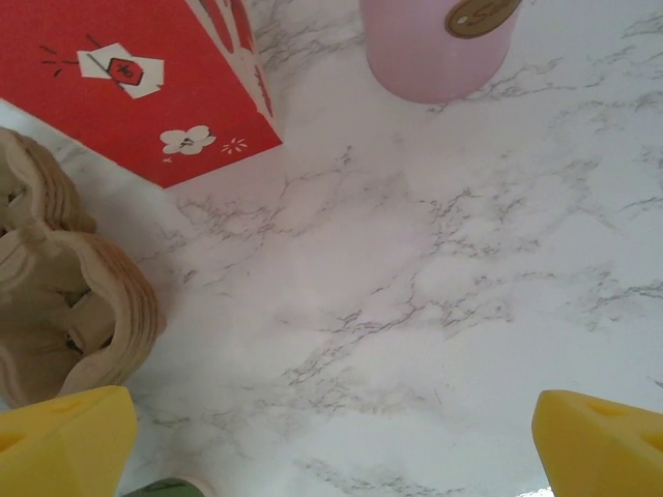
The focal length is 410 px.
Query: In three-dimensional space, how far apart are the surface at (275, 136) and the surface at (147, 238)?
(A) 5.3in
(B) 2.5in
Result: (A) 5.3in
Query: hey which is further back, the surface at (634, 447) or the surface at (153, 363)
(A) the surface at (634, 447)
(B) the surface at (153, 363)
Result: (B) the surface at (153, 363)
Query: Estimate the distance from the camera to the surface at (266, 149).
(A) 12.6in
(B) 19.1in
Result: (A) 12.6in
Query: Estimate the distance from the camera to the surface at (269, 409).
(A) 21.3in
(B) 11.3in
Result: (B) 11.3in
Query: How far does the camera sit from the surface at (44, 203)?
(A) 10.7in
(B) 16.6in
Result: (A) 10.7in
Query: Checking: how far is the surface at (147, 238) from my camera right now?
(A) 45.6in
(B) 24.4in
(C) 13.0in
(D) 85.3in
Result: (C) 13.0in
